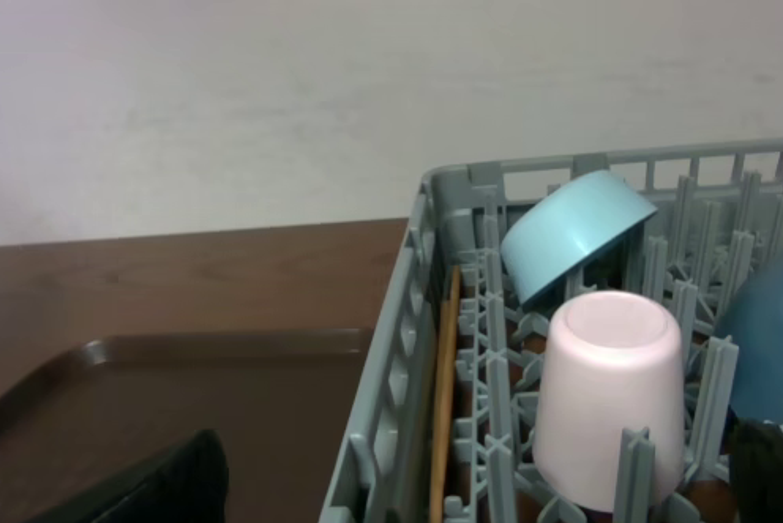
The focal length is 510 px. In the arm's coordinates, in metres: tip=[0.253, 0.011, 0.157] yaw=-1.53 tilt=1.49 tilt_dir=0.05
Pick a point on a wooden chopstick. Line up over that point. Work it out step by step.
Wooden chopstick: pixel (449, 307)
Where the gripper would land: below the picture
Gap right in the picture ≈ -0.032 m
Gap up in the picture ≈ 0.281 m
Picture right, in the arm's axes = (cos(yaw), sin(yaw)) = (cos(-1.53), sin(-1.53)) = (0.041, -0.999)
Picture up, in the arm's axes = (-sin(yaw), cos(yaw)) = (0.999, 0.041)
Move = gap right * picture right + gap up * picture up = -0.032 * (0.041, -0.999) + 0.281 * (0.999, 0.041) = (0.279, 0.043) m
New position = tip + move = (0.253, 0.011) + (0.279, 0.043) = (0.532, 0.054) m
Length of the move = sqrt(0.279^2 + 0.043^2) = 0.282 m
Lined up already (within 0.02 m)? 0.282 >= 0.02, so no
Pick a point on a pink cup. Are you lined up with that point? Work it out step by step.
Pink cup: pixel (610, 389)
Where the gripper would land: below the picture
Gap right in the picture ≈ 0.051 m
Gap up in the picture ≈ 0.098 m
Picture right, in the arm's axes = (cos(yaw), sin(yaw)) = (cos(-1.53), sin(-1.53)) = (0.041, -0.999)
Picture up, in the arm's axes = (-sin(yaw), cos(yaw)) = (0.999, 0.041)
Move = gap right * picture right + gap up * picture up = 0.051 * (0.041, -0.999) + 0.098 * (0.999, 0.041) = (0.100, -0.047) m
New position = tip + move = (0.253, 0.011) + (0.100, -0.047) = (0.353, -0.036) m
Length of the move = sqrt(0.100^2 + (-0.047)^2) = 0.110 m
Lined up (within 0.02 m)? 0.110 >= 0.02, so no
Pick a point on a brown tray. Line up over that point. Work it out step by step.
Brown tray: pixel (127, 394)
Where the gripper would land: below the picture
Gap right in the picture ≈ -0.279 m
Gap up in the picture ≈ 0.229 m
Picture right, in the arm's axes = (cos(yaw), sin(yaw)) = (cos(-1.53), sin(-1.53)) = (0.041, -0.999)
Picture up, in the arm's axes = (-sin(yaw), cos(yaw)) = (0.999, 0.041)
Move = gap right * picture right + gap up * picture up = -0.279 * (0.041, -0.999) + 0.229 * (0.999, 0.041) = (0.217, 0.288) m
New position = tip + move = (0.253, 0.011) + (0.217, 0.288) = (0.470, 0.299) m
Length of the move = sqrt(0.217^2 + 0.288^2) = 0.361 m
Lined up already (within 0.02 m)? 0.361 >= 0.02, so no
